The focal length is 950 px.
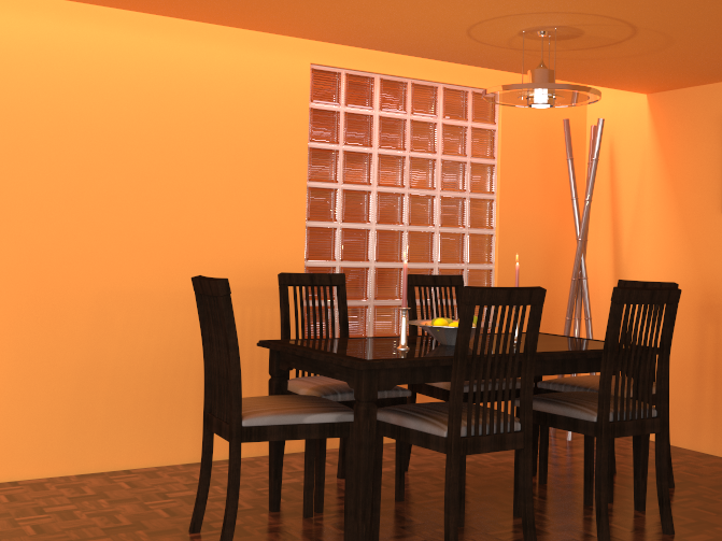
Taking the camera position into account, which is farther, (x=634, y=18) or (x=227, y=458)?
(x=227, y=458)

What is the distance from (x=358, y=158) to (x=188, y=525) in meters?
1.90

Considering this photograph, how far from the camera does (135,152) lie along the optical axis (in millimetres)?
3821

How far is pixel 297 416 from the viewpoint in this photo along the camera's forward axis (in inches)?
112

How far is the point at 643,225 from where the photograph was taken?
4701mm

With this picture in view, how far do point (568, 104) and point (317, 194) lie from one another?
4.02ft

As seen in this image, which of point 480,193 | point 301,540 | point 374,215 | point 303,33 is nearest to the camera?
point 301,540

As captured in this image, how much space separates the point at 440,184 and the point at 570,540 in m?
2.05

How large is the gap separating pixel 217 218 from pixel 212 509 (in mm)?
1252

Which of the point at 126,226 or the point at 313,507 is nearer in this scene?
the point at 313,507

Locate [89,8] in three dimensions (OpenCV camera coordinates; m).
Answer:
(-1.05, -1.02, 3.71)

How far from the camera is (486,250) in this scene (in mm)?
4758

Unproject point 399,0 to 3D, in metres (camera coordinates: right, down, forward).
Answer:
(0.13, -0.89, 3.09)

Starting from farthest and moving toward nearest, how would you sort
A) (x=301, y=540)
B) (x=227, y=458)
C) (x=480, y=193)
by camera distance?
(x=480, y=193) → (x=227, y=458) → (x=301, y=540)

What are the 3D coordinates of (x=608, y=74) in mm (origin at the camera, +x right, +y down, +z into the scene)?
(1114, -881, 4221)

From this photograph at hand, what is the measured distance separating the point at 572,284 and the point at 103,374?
2.26m

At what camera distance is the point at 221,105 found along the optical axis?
4.00m

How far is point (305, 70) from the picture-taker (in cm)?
419

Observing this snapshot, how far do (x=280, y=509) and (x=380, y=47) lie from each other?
1827mm

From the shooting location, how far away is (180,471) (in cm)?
384

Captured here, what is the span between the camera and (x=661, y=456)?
10.1 feet

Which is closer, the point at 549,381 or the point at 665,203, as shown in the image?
the point at 549,381

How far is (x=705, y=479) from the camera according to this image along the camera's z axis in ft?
12.7
